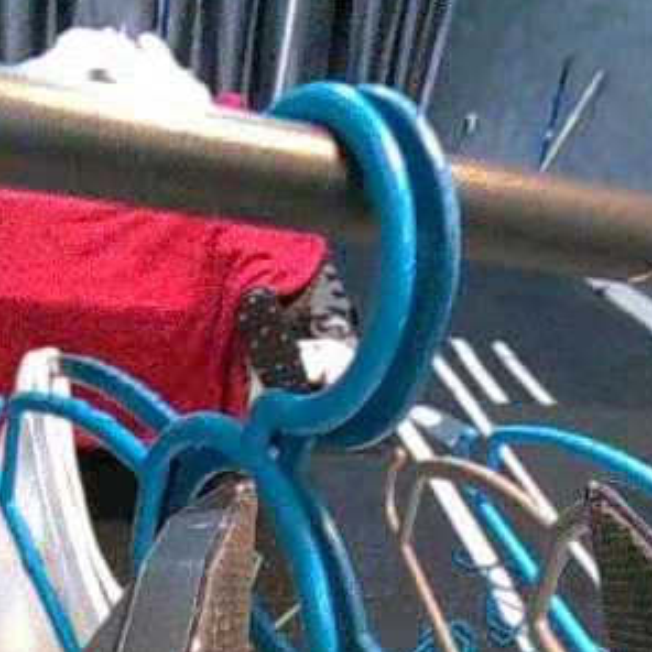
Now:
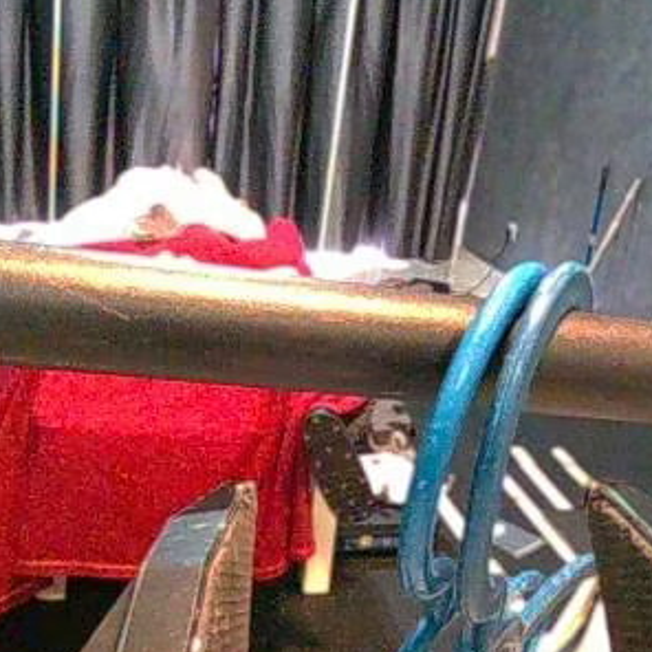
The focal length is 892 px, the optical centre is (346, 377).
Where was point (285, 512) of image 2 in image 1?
[218, 391]
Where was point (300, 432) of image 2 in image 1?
[236, 312]
